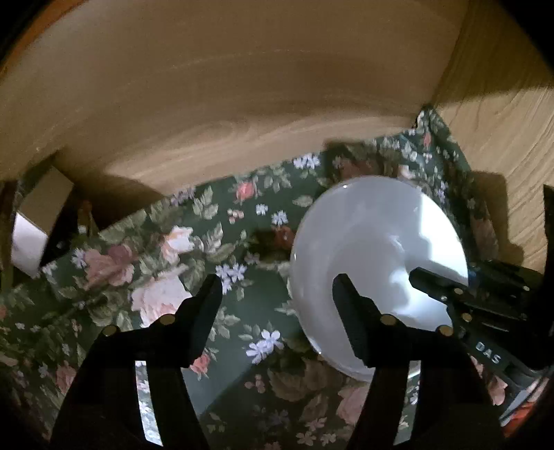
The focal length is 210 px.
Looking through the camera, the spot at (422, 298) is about 6 inches away.
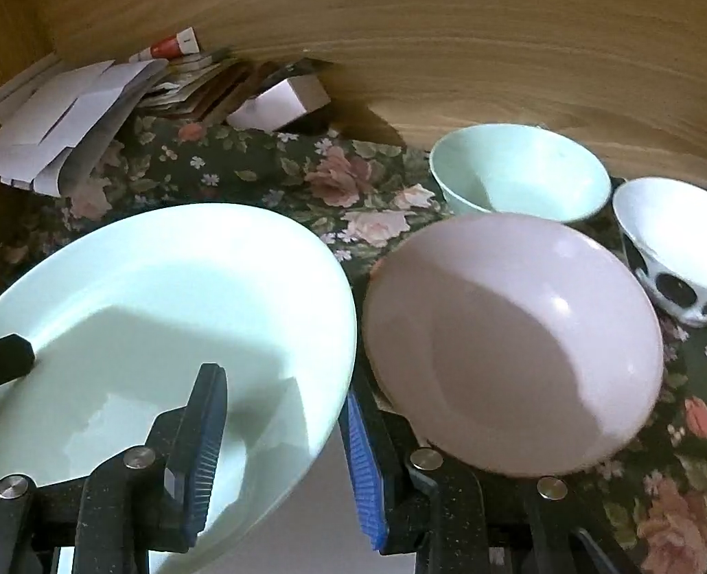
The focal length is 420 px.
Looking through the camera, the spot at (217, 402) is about 4 inches away.
